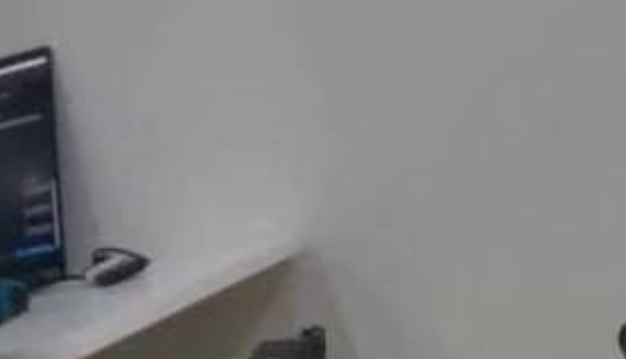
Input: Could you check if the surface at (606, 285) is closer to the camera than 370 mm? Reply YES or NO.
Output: NO
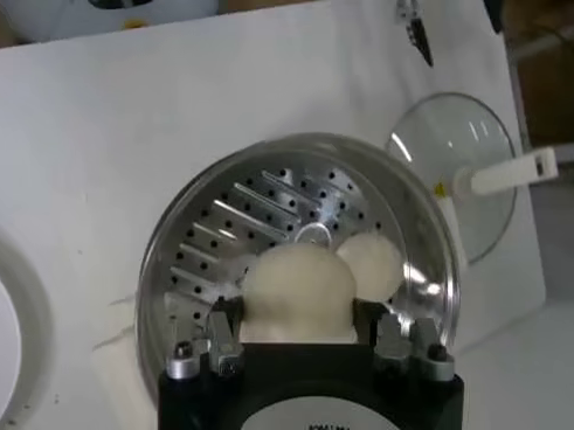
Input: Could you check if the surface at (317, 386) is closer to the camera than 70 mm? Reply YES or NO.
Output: NO
